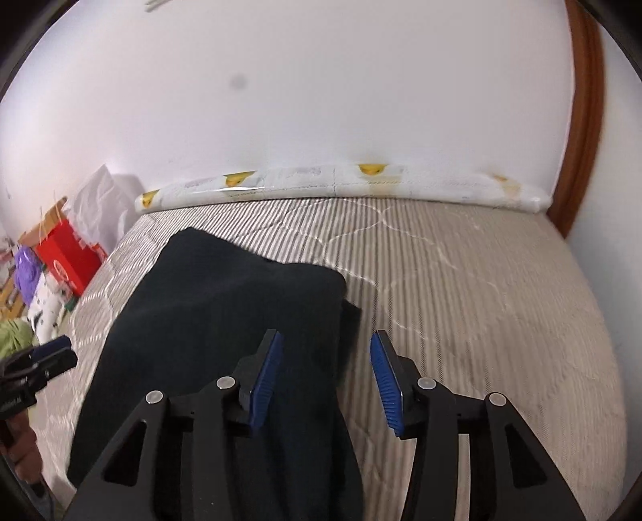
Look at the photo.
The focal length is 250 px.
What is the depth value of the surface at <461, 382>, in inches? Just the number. 8.1
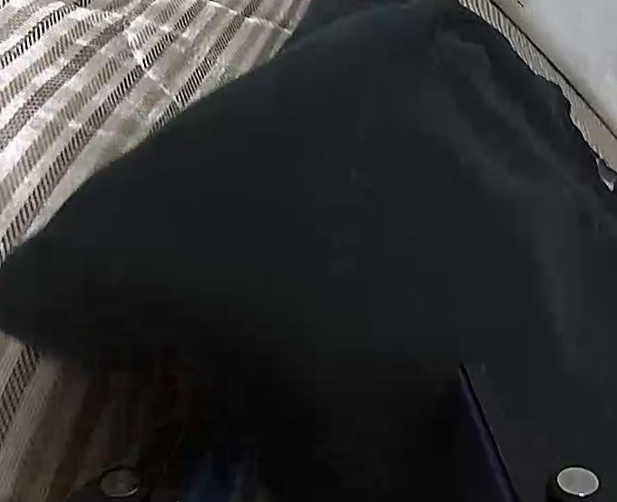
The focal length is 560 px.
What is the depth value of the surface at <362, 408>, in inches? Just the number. 4.3
